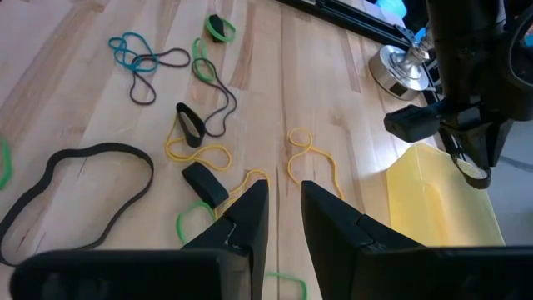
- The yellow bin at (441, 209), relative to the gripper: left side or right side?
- It's right for the yellow bin at (441, 209).
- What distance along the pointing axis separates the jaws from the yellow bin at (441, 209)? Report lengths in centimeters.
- The yellow bin at (441, 209): 27.1 cm.
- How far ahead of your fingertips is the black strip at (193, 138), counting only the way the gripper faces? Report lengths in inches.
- 7.7 in from the fingertips.
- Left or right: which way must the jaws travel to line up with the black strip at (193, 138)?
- Left.
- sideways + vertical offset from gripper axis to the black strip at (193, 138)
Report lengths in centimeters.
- The gripper should go 9.2 cm to the left and 4.2 cm down.
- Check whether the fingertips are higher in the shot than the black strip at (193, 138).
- No.
